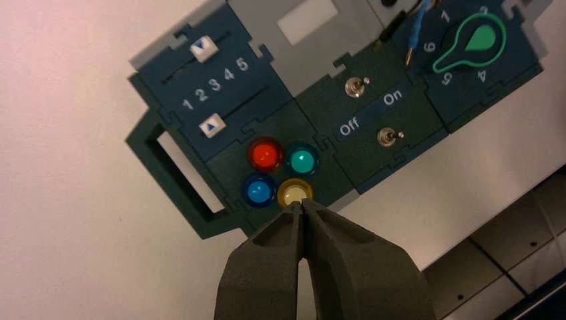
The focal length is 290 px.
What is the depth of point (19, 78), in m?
0.332
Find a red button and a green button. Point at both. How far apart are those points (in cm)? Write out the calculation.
Red button: at (265, 151), depth ~ 25.3 cm
Green button: at (301, 158), depth ~ 25.4 cm
Offset across the image ~ 3.1 cm
Depth offset = 25.4 - 25.3 = 0.1 cm
Straight-line distance = sqrt(offset across the image**2 + depth offset**2) = sqrt(3.1**2 + 0.1**2) = 3.1 cm
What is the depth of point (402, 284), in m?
0.070
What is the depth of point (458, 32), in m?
0.230
